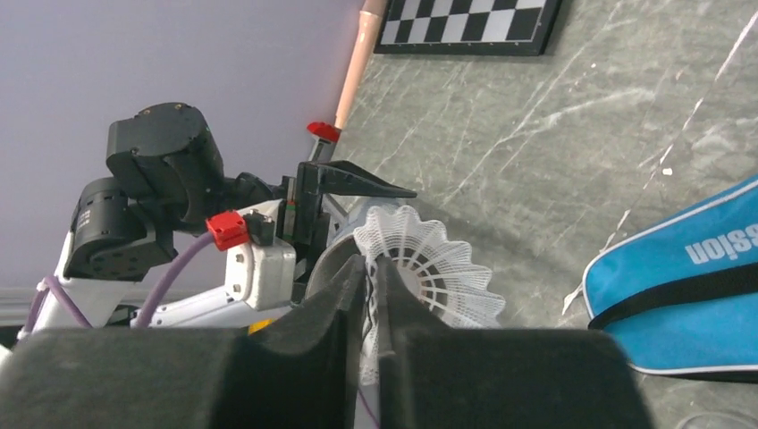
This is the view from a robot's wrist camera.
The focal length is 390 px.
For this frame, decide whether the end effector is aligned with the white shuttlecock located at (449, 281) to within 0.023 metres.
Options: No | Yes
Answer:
No
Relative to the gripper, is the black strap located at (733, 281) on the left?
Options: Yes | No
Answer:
No
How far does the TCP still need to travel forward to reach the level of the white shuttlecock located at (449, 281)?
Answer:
0.008 metres.
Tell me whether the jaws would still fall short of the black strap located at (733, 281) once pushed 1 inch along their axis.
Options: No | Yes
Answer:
Yes
